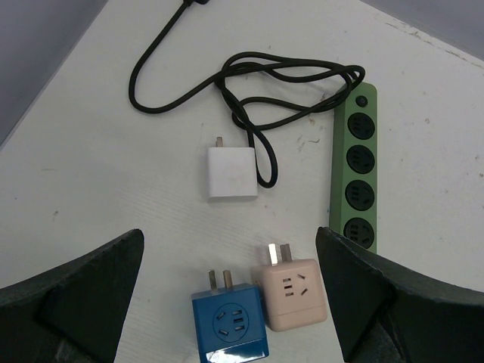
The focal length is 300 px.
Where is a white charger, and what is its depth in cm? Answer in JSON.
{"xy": [232, 172], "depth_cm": 31.5}
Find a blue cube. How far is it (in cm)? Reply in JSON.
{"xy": [229, 325], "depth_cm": 24.6}
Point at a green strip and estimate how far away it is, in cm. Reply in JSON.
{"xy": [355, 181], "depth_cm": 34.0}
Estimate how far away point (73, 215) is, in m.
0.30
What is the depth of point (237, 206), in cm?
33.7
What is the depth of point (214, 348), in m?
0.24
